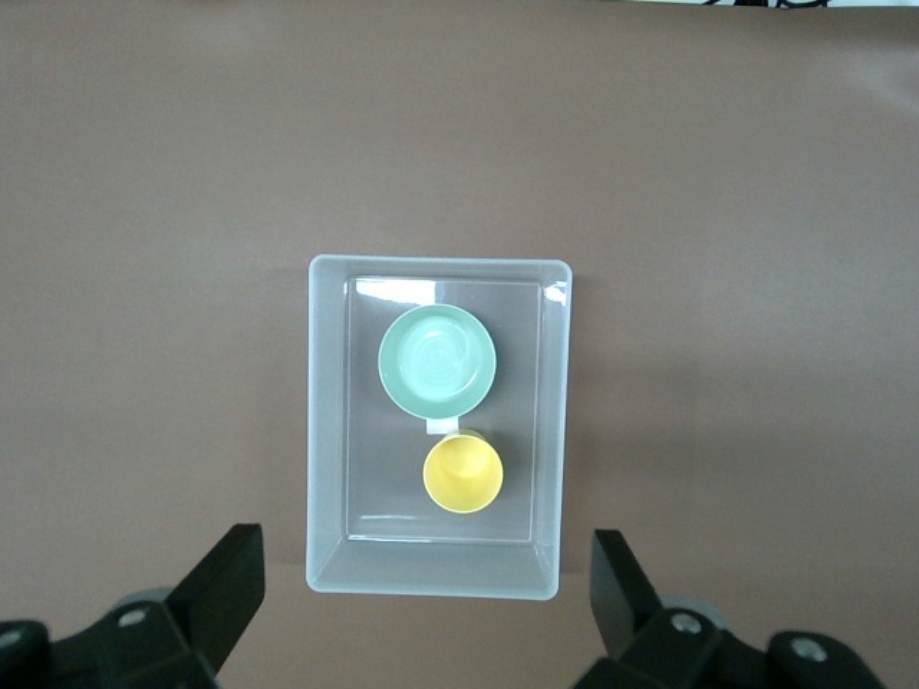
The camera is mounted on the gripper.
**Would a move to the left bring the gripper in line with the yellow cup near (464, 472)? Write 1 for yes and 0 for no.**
0

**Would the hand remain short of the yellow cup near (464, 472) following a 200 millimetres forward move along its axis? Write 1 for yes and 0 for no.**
1

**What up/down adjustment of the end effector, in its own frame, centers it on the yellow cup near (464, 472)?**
down: 102 millimetres

